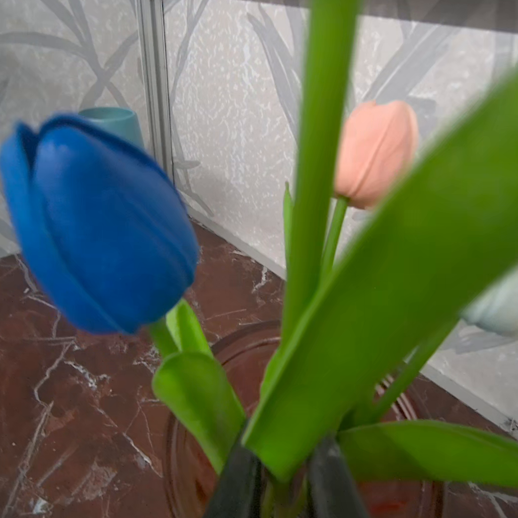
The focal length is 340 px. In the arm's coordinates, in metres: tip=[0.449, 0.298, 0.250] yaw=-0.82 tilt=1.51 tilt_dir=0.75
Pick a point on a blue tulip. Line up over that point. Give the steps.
Blue tulip: pixel (95, 205)
Going straight down, the gripper lands at: (276, 431)
Gap right in the image ≈ -0.040 m
Gap up in the image ≈ 0.000 m
Image right, in the arm's axes = (cos(yaw), sin(yaw)) = (cos(-0.82), sin(-0.82)) = (0.682, -0.731)
Image up, in the arm's axes = (-sin(yaw), cos(yaw)) = (0.731, 0.682)
Move = gap right × image right + gap up × image up = -0.040 × (0.682, -0.731) + 0.000 × (0.731, 0.682) = (-0.027, 0.029) m
Target = tip + move = (0.449, 0.298) + (-0.027, 0.029) = (0.422, 0.327) m
Distance to move = √((-0.027)² + 0.029²) = 0.040 m
Already lined up (within 0.02 m)? 0.040 ≥ 0.02, so no
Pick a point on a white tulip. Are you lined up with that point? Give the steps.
White tulip: pixel (509, 311)
Going straight down, the gripper lands at: (276, 431)
Gap right in the image ≈ 0.065 m
Gap up in the image ≈ 0.019 m
Image right, in the arm's axes = (cos(yaw), sin(yaw)) = (cos(-0.82), sin(-0.82)) = (0.682, -0.731)
Image up, in the arm's axes = (-sin(yaw), cos(yaw)) = (0.731, 0.682)
Move = gap right × image right + gap up × image up = 0.065 × (0.682, -0.731) + 0.019 × (0.731, 0.682) = (0.058, -0.035) m
Target = tip + move = (0.449, 0.298) + (0.058, -0.035) = (0.507, 0.263) m
Distance to move = √(0.058² + (-0.035)²) = 0.068 m
Lined up (within 0.02 m)? 0.068 ≥ 0.02, so no
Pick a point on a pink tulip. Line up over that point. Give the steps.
Pink tulip: pixel (380, 131)
Going straight down, the gripper lands at: (276, 431)
Gap right in the image ≈ 0.032 m
Gap up in the image ≈ 0.070 m
Image right, in the arm's axes = (cos(yaw), sin(yaw)) = (cos(-0.82), sin(-0.82)) = (0.682, -0.731)
Image up, in the arm's axes = (-sin(yaw), cos(yaw)) = (0.731, 0.682)
Move = gap right × image right + gap up × image up = 0.032 × (0.682, -0.731) + 0.070 × (0.731, 0.682) = (0.073, 0.024) m
Target = tip + move = (0.449, 0.298) + (0.073, 0.024) = (0.522, 0.322) m
Distance to move = √(0.073² + 0.024²) = 0.077 m
Already lined up (within 0.02 m)? 0.077 ≥ 0.02, so no
